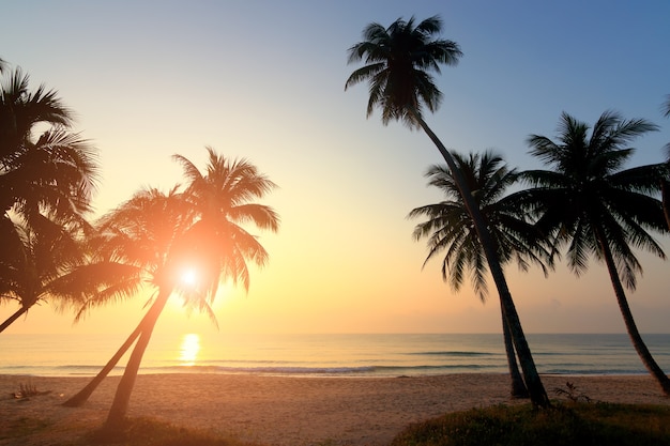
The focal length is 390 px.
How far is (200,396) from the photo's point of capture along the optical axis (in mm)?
20234

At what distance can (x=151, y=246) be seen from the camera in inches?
609

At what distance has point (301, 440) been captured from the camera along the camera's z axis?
38.0 feet

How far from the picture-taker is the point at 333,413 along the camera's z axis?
16.1 meters

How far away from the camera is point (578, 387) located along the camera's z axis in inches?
859

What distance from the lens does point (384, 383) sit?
1011 inches

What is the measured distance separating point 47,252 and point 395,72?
49.5ft

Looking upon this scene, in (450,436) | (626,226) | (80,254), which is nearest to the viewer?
(450,436)

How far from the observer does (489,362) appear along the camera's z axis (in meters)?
57.8

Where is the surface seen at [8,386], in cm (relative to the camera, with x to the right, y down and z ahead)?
(-1849, 926, 2208)

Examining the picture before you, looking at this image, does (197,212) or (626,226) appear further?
(626,226)

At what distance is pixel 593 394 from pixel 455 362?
135ft

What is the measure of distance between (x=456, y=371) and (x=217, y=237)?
39034mm

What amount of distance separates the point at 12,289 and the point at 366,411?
49.7 feet

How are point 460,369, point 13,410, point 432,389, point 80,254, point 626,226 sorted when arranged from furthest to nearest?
point 460,369, point 432,389, point 626,226, point 13,410, point 80,254

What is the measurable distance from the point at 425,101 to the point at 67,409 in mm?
19217

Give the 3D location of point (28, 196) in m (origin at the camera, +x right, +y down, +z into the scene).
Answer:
(-7.38, -0.64, 9.40)

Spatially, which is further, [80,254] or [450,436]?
[80,254]

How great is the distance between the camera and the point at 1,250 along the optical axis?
9391 mm

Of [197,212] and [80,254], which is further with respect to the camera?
[197,212]

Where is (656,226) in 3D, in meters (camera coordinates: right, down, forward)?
(14.48, 0.14, 17.58)

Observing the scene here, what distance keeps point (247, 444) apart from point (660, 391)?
20366mm

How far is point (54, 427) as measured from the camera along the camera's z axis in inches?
479
